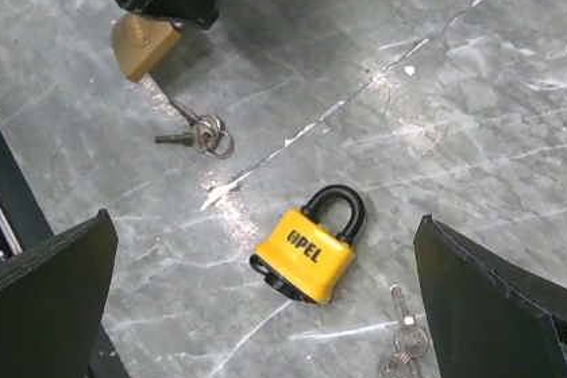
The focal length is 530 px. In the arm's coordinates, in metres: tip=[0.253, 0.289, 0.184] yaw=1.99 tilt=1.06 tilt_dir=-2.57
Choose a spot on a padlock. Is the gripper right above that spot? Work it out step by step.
Padlock: pixel (303, 259)
Spot straight below the gripper: (346, 242)
Error right in the picture ≈ -0.023 m
Error up in the picture ≈ -0.010 m
Picture right, in the arm's axes = (cos(yaw), sin(yaw)) = (cos(1.99), sin(1.99)) = (-0.407, 0.913)
Picture up, in the arm's axes = (-sin(yaw), cos(yaw)) = (-0.913, -0.407)
Move = error right × picture right + error up × picture up = -0.023 × (-0.407, 0.913) + (-0.010) × (-0.913, -0.407) = (0.018, -0.017) m
New position = tip + move = (0.253, 0.289) + (0.018, -0.017) = (0.271, 0.272) m
Length of the move = √(0.018² + (-0.017)²) = 0.025 m
Lined up (within 0.02 m)? 0.025 ≥ 0.02, so no
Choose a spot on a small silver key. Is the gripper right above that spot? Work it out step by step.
Small silver key: pixel (393, 371)
Spot straight below the gripper: (346, 242)
Error right in the picture ≈ 0.022 m
Error up in the picture ≈ -0.072 m
Picture right, in the arm's axes = (cos(yaw), sin(yaw)) = (cos(1.99), sin(1.99)) = (-0.407, 0.913)
Picture up, in the arm's axes = (-sin(yaw), cos(yaw)) = (-0.913, -0.407)
Move = error right × picture right + error up × picture up = 0.022 × (-0.407, 0.913) + (-0.072) × (-0.913, -0.407) = (0.057, 0.049) m
New position = tip + move = (0.253, 0.289) + (0.057, 0.049) = (0.310, 0.338) m
Length of the move = √(0.057² + 0.049²) = 0.075 m
Lined up (within 0.02 m)? 0.075 ≥ 0.02, so no
